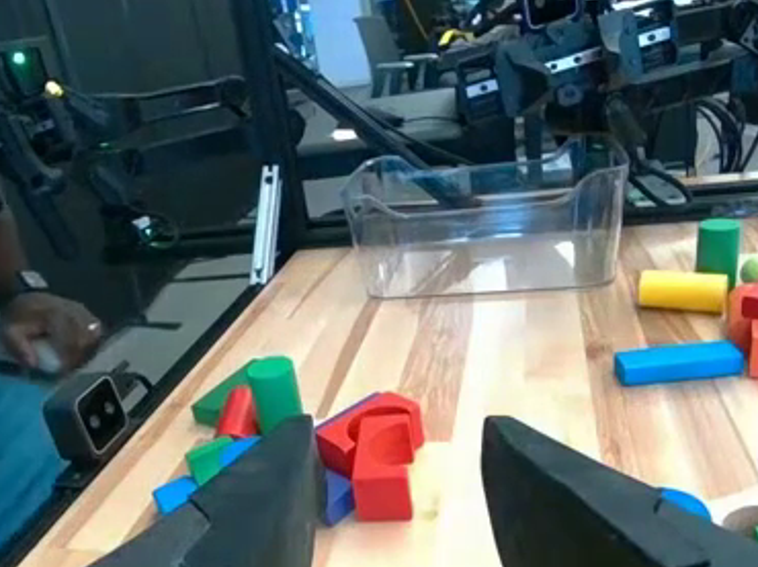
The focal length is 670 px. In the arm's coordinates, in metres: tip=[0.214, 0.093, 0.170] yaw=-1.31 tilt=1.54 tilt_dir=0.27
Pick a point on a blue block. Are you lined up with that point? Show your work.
Blue block: at (687, 361)
Going straight down, the gripper lands: below the image
Gap right in the image ≈ 0.189 m
Gap up in the image ≈ 0.301 m
Image right, in the arm's axes = (cos(yaw), sin(yaw)) = (cos(-1.31), sin(-1.31)) = (0.258, -0.966)
Image up, in the arm's axes = (-sin(yaw), cos(yaw)) = (0.966, 0.258)
Move = gap right × image right + gap up × image up = 0.189 × (0.258, -0.966) + 0.301 × (0.966, 0.258) = (0.340, -0.105) m
New position = tip + move = (0.214, 0.093) + (0.340, -0.105) = (0.554, -0.012) m
Distance to move = √(0.340² + (-0.105)²) = 0.356 m
Lined up (within 0.02 m)? 0.356 ≥ 0.02, so no
